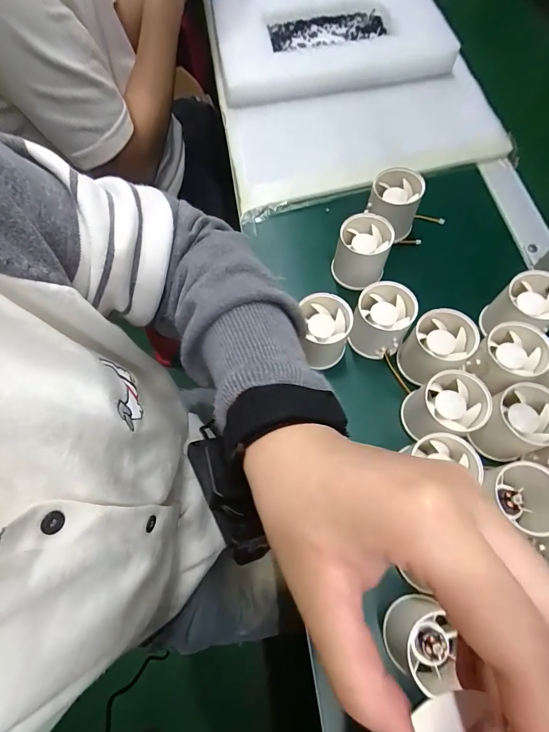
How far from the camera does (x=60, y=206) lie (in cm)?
20.0

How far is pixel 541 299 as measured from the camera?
0.327m

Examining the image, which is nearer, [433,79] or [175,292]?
[175,292]

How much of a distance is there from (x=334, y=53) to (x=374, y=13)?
0.103 meters

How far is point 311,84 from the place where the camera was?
534mm

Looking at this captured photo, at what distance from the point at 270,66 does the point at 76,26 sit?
25.0cm

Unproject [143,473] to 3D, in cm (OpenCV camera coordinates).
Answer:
(-9.5, 8.0, 24.2)

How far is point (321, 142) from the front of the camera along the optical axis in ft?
1.869

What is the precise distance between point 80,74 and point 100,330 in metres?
0.424

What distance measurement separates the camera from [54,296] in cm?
18.5

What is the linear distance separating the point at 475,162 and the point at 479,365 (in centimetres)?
29.0

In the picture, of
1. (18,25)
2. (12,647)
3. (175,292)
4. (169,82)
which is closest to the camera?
(12,647)

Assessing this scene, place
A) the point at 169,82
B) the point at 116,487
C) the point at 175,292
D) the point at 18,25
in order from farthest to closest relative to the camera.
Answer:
the point at 169,82 → the point at 18,25 → the point at 175,292 → the point at 116,487

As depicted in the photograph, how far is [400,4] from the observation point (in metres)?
0.563

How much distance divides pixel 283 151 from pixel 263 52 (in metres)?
0.123

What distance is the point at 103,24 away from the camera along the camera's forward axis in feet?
1.767

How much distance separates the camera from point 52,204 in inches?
7.70

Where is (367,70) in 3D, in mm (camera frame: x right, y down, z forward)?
(117, -374, 504)

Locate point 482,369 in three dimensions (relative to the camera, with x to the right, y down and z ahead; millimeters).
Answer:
(177, 7, 309)

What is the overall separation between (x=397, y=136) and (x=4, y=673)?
27.80 inches

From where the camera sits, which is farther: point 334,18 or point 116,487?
point 334,18

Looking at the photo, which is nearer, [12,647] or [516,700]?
[516,700]

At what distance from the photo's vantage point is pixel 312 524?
0.357 ft
